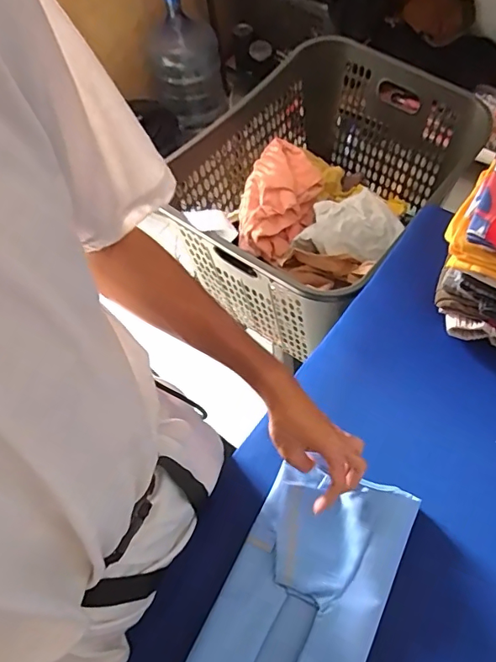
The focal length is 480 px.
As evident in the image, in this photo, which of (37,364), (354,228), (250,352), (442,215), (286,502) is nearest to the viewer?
(37,364)

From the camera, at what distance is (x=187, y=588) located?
0.58 m

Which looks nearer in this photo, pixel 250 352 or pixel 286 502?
pixel 250 352

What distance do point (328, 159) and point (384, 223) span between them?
0.36 m

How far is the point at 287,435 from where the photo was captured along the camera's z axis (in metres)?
0.48

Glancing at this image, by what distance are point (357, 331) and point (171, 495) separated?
37.8cm

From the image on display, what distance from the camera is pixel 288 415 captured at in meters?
0.47

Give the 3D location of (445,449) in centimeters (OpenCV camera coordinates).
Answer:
(28.1, 16.9, 63.3)

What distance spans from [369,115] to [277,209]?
0.35 meters

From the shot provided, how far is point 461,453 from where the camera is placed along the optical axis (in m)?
0.62

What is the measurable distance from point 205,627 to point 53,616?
21.6 cm

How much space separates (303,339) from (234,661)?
58.9cm

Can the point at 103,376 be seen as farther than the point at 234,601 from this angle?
No

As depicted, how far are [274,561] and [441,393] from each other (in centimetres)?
33.6

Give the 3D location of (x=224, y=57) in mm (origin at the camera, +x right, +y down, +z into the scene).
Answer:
(-72, -1107, 2231)

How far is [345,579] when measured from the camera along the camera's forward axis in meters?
0.48

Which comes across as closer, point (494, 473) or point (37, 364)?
point (37, 364)

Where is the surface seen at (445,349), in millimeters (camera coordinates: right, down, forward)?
(286, 29, 662)

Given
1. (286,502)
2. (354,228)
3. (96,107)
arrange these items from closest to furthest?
(96,107)
(286,502)
(354,228)

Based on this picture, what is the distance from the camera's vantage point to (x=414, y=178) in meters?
1.13

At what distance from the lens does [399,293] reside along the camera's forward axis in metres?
0.70

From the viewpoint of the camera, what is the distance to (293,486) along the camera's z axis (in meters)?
0.53

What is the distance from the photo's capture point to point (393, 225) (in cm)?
94.2
